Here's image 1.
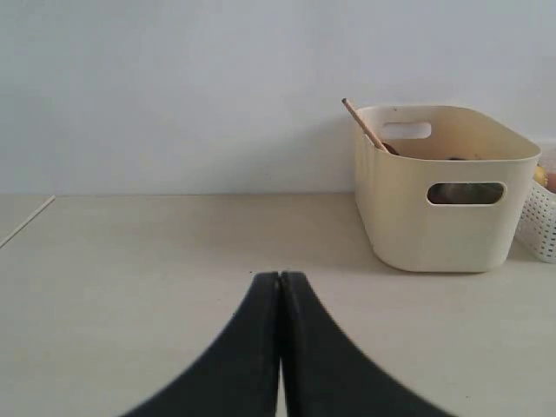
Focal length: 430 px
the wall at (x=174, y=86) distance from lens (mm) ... 619
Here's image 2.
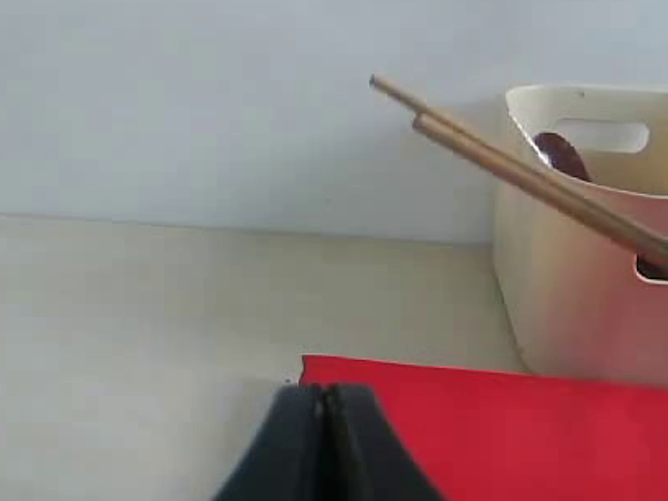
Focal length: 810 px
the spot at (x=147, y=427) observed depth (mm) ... 454
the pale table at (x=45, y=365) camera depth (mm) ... 501
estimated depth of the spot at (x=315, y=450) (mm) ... 95
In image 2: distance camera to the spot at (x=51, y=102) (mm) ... 646
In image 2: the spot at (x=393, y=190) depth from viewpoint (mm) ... 679
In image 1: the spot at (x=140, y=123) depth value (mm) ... 643
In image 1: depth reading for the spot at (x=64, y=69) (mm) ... 607
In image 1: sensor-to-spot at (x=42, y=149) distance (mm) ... 661
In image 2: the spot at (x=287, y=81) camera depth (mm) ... 635
